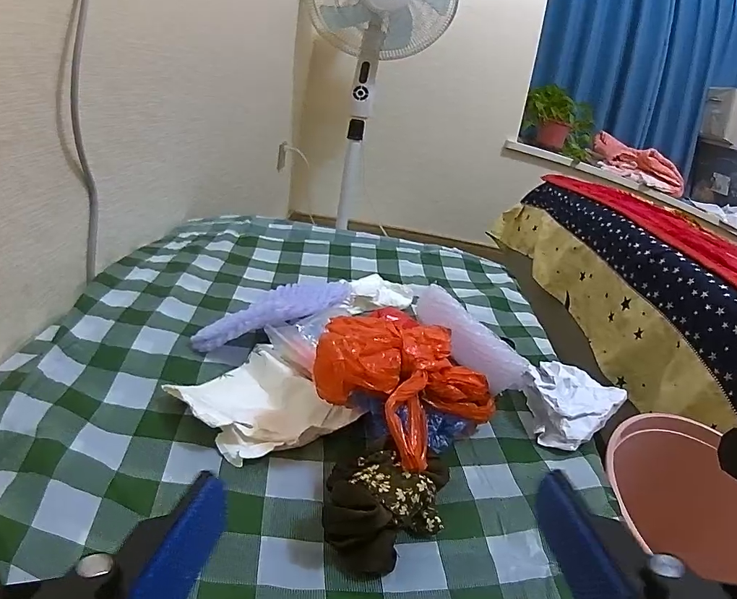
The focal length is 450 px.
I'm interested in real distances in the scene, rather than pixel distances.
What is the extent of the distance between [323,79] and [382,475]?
1539mm

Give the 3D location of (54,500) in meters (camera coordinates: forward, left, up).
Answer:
(0.171, 0.165, -0.097)

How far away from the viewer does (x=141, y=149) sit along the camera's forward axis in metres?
0.462

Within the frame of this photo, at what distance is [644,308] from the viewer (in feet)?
1.907

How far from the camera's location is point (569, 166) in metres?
1.561

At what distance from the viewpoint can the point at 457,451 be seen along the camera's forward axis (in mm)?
279

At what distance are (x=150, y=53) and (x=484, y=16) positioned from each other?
53.41 inches

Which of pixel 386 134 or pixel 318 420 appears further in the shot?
pixel 386 134

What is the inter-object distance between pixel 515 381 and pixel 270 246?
1.241ft

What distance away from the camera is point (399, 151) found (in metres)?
1.561

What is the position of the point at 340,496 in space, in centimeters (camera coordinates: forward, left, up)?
(19.4, 1.4, -9.2)

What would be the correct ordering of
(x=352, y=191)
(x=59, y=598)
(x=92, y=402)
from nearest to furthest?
(x=59, y=598)
(x=92, y=402)
(x=352, y=191)

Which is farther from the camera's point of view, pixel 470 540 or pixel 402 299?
pixel 402 299

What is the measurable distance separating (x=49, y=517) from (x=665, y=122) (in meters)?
2.833

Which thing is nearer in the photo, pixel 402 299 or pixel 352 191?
pixel 402 299

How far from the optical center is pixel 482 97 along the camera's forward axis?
4.842ft

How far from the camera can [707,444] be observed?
0.351 m

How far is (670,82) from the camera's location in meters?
1.879

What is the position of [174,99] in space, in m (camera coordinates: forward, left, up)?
(0.513, 0.257, 0.274)

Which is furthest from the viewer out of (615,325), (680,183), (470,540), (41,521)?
(680,183)

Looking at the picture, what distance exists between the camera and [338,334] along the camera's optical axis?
0.856ft

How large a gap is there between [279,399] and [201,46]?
548mm

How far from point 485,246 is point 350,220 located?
0.534m
